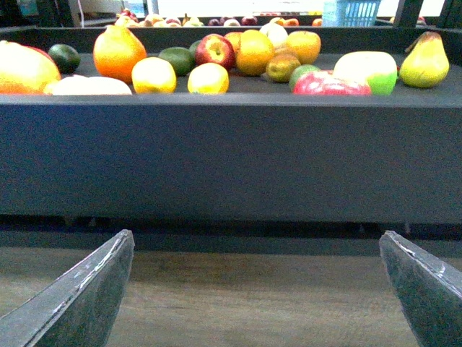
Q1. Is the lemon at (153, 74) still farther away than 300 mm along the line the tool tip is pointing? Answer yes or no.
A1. yes

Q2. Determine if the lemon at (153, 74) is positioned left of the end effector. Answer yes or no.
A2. yes

